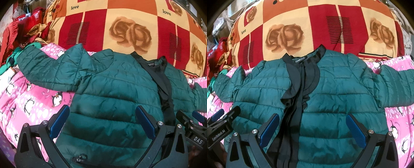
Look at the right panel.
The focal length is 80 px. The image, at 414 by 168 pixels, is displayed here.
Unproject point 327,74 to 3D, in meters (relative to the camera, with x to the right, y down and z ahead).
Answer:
(0.047, -0.049, 0.219)

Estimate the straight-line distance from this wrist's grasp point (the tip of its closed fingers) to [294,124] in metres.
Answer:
0.039

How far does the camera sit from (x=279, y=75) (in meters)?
0.231

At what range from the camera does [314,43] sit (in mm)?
285

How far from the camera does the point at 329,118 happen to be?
14.1cm

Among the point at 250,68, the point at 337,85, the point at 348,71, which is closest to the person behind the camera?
the point at 337,85

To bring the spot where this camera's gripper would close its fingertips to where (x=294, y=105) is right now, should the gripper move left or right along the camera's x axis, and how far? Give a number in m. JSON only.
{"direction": "left", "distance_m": 0.035}

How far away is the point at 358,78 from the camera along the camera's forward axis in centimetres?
19.5

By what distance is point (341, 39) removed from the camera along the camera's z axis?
26.2 centimetres

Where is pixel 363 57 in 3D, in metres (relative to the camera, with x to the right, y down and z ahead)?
(0.226, -0.152, 0.272)

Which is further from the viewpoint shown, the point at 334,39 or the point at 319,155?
the point at 334,39

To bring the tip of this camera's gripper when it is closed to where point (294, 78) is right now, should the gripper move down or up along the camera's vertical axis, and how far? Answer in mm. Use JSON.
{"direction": "up", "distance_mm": 71}

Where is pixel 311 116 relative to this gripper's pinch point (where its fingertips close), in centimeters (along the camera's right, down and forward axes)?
(0.0, 1.1, 1.7)

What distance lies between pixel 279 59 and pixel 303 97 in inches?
9.05

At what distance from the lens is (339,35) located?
255 millimetres

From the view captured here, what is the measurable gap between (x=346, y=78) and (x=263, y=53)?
0.399 meters

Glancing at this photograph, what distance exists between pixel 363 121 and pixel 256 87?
0.287m

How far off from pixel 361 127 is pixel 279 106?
15.7 cm

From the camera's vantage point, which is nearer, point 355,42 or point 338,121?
point 338,121

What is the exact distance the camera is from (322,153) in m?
0.100

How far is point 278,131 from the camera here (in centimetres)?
12.9

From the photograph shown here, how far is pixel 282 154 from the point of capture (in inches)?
3.93

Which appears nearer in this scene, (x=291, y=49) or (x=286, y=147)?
(x=286, y=147)

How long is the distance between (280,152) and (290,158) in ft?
0.070

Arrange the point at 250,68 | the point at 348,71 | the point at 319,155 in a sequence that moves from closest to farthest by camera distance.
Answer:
the point at 319,155, the point at 348,71, the point at 250,68

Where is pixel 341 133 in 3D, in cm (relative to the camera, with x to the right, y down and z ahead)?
(5.2, 7.3, 12.0)

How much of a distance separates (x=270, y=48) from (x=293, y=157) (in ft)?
1.374
